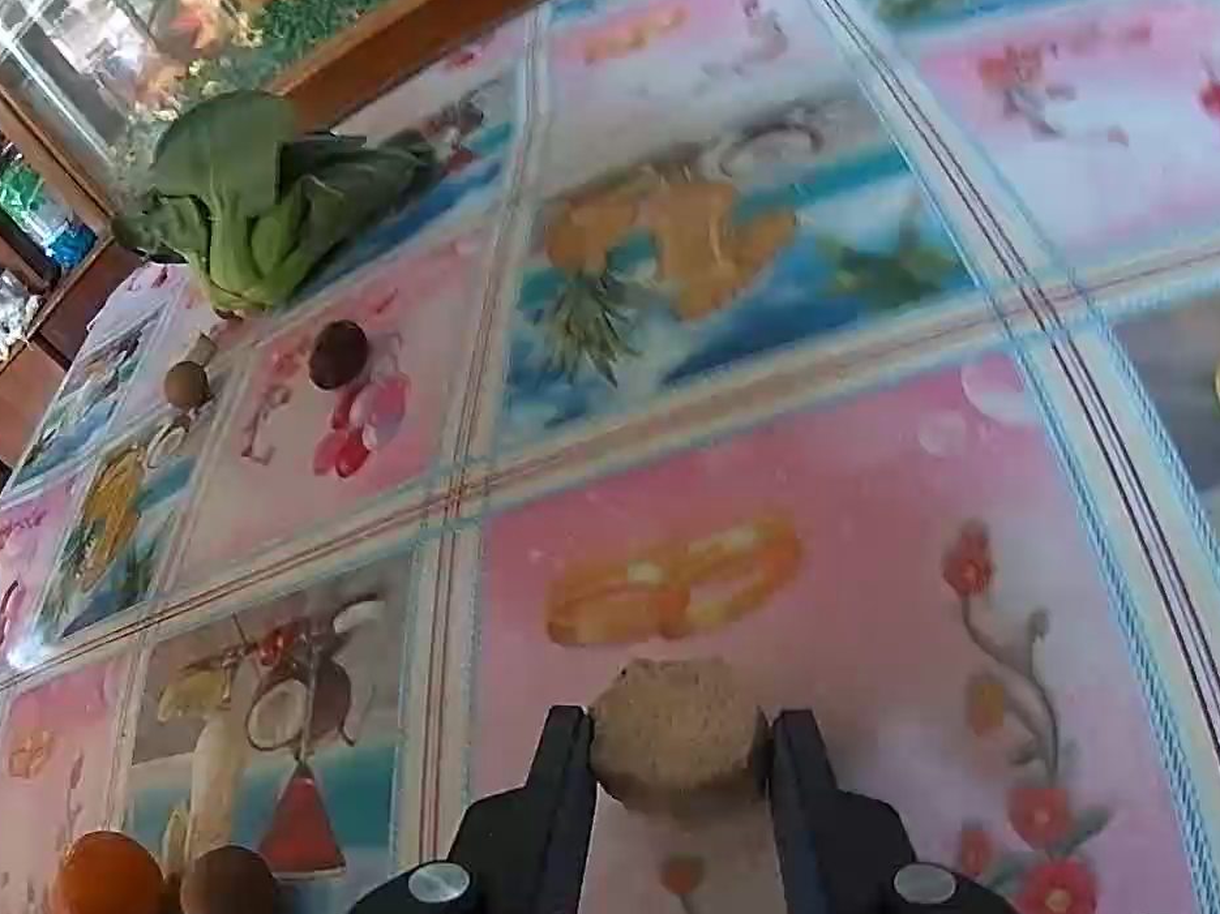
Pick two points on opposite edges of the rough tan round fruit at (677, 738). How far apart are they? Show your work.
Physical span ≈ 2.3 cm
Edges: (676, 662), (679, 816)
Span in pixels = √((679 − 676)² + (816 − 662)²) = 154 px
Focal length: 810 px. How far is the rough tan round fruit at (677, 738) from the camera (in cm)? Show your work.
Depth = focal length × physical span ÷ span in pixels = 810 × 2.3 ÷ 154 = 12.1 cm
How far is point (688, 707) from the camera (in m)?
0.114
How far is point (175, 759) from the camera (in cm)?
18.7
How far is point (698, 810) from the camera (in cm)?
11.1
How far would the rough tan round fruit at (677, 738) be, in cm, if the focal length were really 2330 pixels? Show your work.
Depth = focal length × physical span ÷ span in pixels = 2330 × 2.3 ÷ 154 = 34.8 cm
